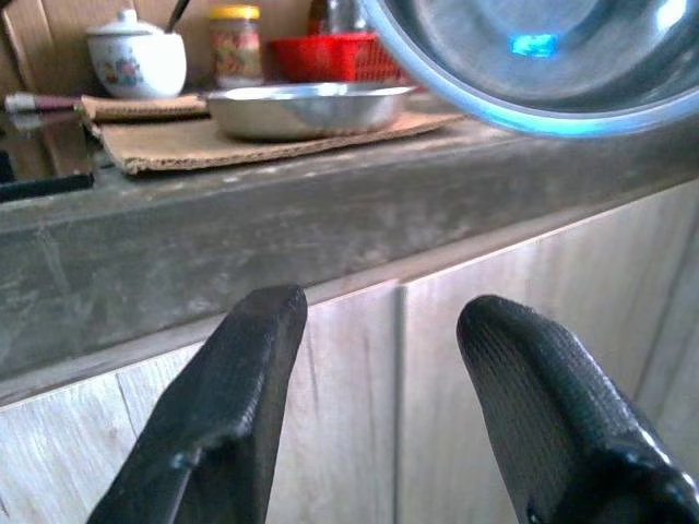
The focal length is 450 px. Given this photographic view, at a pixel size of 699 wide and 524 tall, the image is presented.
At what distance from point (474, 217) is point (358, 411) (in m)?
0.180

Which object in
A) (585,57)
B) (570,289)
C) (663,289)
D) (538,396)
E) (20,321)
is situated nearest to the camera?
(538,396)

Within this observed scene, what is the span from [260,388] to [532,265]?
0.385 m

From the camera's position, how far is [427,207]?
1.041 feet

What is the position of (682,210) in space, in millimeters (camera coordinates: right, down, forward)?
(387, -60, 525)

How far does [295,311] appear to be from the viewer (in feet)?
0.308

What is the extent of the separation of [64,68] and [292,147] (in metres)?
0.527

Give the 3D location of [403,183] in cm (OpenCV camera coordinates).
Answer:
(3.3, -5.1, 29.8)

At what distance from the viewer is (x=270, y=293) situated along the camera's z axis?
0.316 feet

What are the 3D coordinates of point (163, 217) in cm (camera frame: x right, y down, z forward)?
(-9.7, -2.2, 22.7)

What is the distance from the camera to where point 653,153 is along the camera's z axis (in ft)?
1.463

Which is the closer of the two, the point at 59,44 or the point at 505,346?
the point at 505,346

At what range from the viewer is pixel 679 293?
61.6cm

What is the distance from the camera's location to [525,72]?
162 mm

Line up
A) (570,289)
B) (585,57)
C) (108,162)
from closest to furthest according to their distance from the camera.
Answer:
1. (585,57)
2. (108,162)
3. (570,289)

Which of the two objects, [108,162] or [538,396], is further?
[108,162]

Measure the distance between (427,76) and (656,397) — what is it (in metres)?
0.772

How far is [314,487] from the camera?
1.213ft

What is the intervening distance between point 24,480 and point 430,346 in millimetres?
280

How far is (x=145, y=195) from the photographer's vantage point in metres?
0.228

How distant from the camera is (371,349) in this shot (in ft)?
1.126

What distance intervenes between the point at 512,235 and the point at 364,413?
19.5 centimetres
